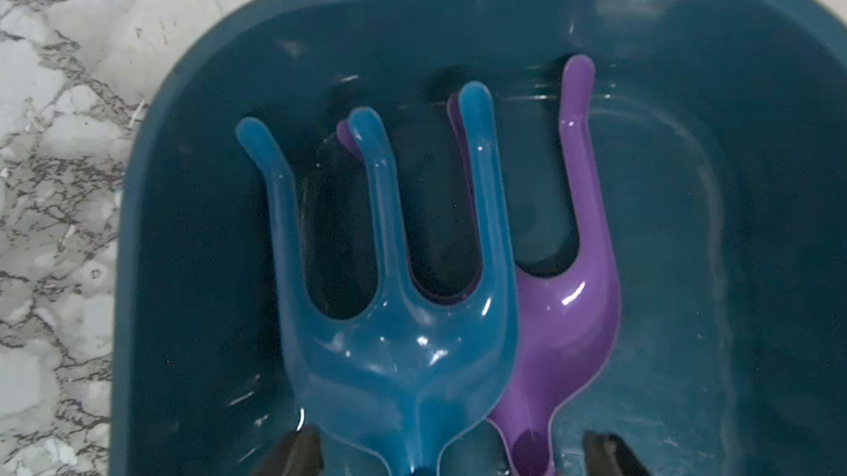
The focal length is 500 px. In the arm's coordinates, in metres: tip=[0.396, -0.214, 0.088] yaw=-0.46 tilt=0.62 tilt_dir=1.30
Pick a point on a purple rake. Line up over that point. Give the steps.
Purple rake: at (572, 313)
Where the gripper would land: (462, 409)
Error right in the image ≈ 0.029 m
Error up in the image ≈ 0.020 m
Image right, in the arm's axes = (cos(yaw), sin(yaw)) = (cos(-0.46), sin(-0.46)) = (0.896, -0.444)
Image up, in the arm's axes = (-sin(yaw), cos(yaw)) = (0.444, 0.896)
Move = error right · image right + error up · image up = 0.029 · (0.896, -0.444) + 0.020 · (0.444, 0.896) = (0.035, 0.005) m
New position = tip + move = (0.396, -0.214) + (0.035, 0.005) = (0.431, -0.209) m
Distance to move = √(0.035² + 0.005²) = 0.035 m
Lined up already (within 0.02 m)? 0.035 ≥ 0.02, so no
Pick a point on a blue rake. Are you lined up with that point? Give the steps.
Blue rake: at (406, 336)
Where the gripper would land: (462, 409)
Error right in the image ≈ -0.013 m
Error up in the image ≈ 0.017 m
Image right, in the arm's axes = (cos(yaw), sin(yaw)) = (cos(-0.46), sin(-0.46)) = (0.896, -0.444)
Image up, in the arm's axes = (-sin(yaw), cos(yaw)) = (0.444, 0.896)
Move = error right · image right + error up · image up = -0.013 · (0.896, -0.444) + 0.017 · (0.444, 0.896) = (-0.004, 0.021) m
New position = tip + move = (0.396, -0.214) + (-0.004, 0.021) = (0.392, -0.193) m
Distance to move = √((-0.004)² + 0.021²) = 0.021 m
Lined up (within 0.02 m)? 0.021 ≥ 0.02, so no
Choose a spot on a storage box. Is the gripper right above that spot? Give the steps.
Storage box: at (805, 152)
Where the gripper would land: (462, 409)
Error right in the image ≈ 0.078 m
Error up in the image ≈ 0.056 m
Image right, in the arm's axes = (cos(yaw), sin(yaw)) = (cos(-0.46), sin(-0.46)) = (0.896, -0.444)
Image up, in the arm's axes = (-sin(yaw), cos(yaw)) = (0.444, 0.896)
Move = error right · image right + error up · image up = 0.078 · (0.896, -0.444) + 0.056 · (0.444, 0.896) = (0.095, 0.016) m
New position = tip + move = (0.396, -0.214) + (0.095, 0.016) = (0.491, -0.198) m
Distance to move = √(0.095² + 0.016²) = 0.096 m
Lined up (within 0.02 m)? 0.096 ≥ 0.02, so no
